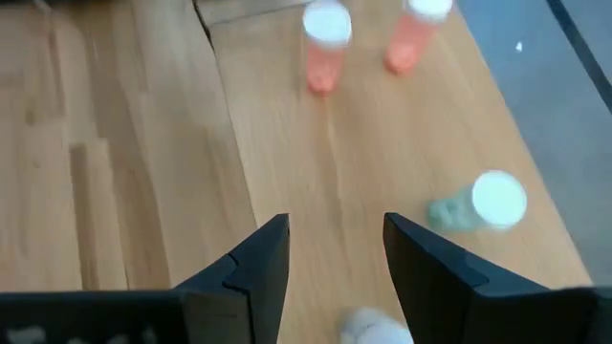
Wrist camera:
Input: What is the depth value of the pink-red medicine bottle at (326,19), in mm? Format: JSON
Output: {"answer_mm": 169}
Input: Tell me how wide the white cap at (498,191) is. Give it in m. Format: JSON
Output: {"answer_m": 0.026}
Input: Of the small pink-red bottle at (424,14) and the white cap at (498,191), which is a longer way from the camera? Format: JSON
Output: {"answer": "small pink-red bottle"}
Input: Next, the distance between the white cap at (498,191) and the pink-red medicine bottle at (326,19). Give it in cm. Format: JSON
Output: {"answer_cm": 12.5}
